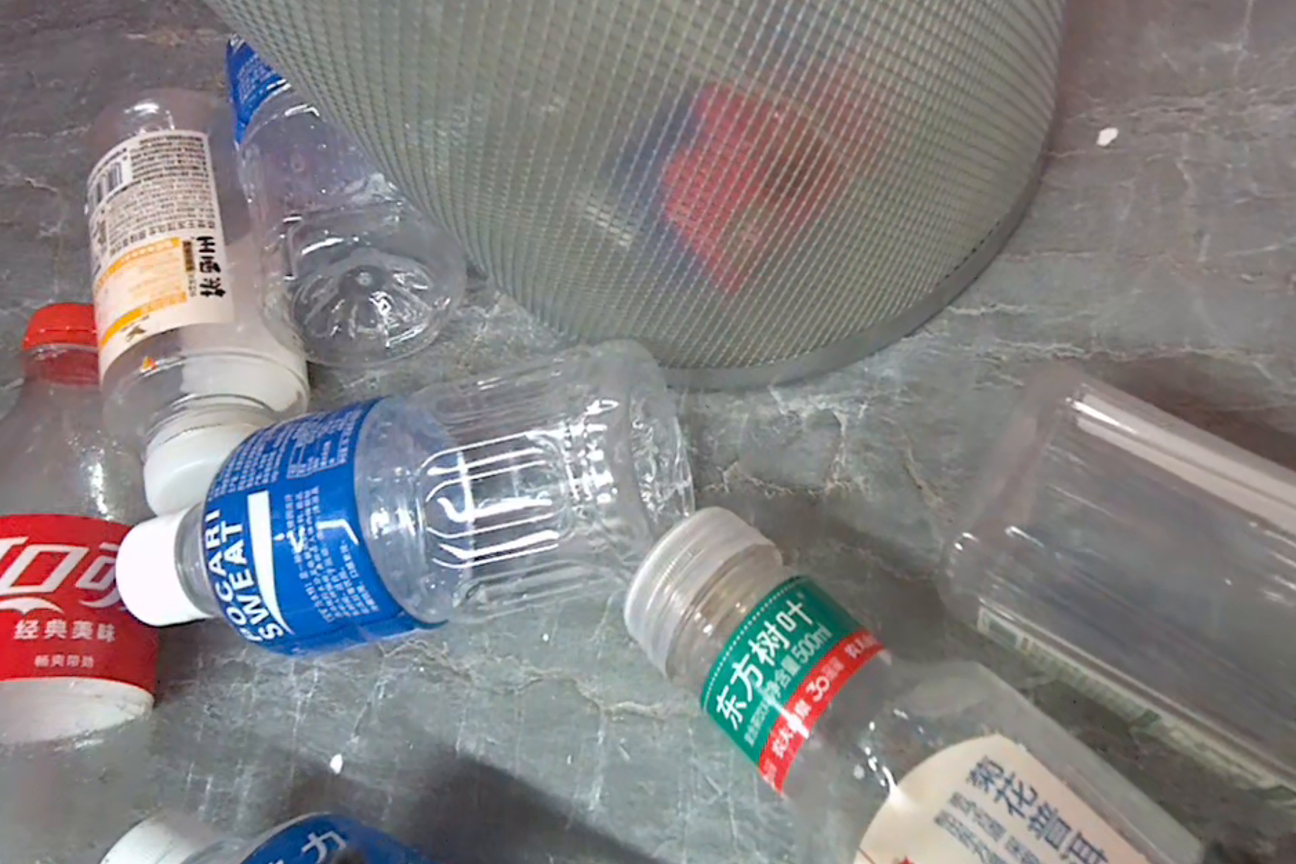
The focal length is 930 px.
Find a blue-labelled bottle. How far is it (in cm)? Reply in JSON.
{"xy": [475, 497], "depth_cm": 23.4}
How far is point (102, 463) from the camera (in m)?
0.311
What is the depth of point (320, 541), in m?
0.237
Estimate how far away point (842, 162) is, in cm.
21.4
